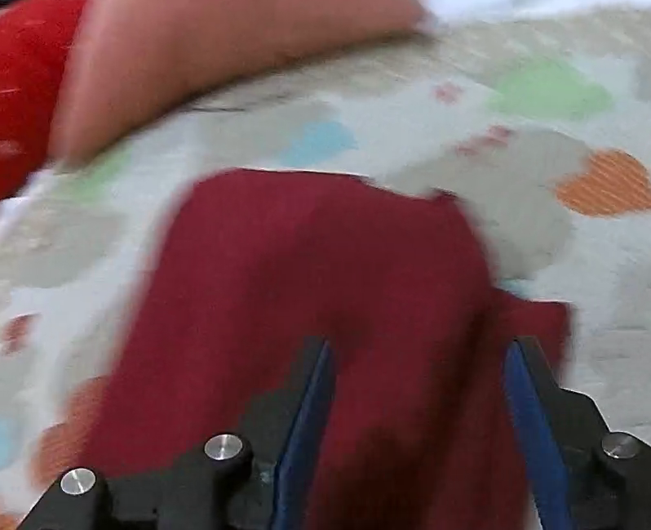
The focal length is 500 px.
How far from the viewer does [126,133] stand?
0.500 m

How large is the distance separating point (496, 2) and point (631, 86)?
0.217 metres

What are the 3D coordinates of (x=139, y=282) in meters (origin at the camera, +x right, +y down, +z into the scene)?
(-0.141, 0.015, 0.364)

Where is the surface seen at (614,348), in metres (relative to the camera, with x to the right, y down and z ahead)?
(0.128, 0.040, 0.199)

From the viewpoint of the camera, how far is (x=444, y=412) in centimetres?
19.6

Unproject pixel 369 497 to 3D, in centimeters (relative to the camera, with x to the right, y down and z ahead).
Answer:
(1.4, 9.0, 18.2)

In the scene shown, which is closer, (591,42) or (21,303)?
(591,42)

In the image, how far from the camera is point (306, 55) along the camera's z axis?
46.7 centimetres

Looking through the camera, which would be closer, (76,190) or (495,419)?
(495,419)

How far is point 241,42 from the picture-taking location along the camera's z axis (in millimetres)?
447

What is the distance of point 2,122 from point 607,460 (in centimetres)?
70.9

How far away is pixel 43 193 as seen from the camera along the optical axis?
0.526 metres

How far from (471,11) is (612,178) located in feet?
0.942

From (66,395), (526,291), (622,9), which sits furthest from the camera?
(622,9)

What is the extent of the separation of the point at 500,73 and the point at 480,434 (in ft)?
0.938

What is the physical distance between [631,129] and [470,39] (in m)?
0.197

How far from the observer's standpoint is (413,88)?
15.28 inches

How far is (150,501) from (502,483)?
154mm

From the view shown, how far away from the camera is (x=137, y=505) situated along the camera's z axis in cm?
7.2

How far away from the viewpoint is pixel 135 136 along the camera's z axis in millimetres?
494

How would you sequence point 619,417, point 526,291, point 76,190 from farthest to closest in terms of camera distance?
point 76,190
point 526,291
point 619,417

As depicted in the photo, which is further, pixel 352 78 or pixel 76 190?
pixel 76 190

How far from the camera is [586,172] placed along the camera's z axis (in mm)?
264
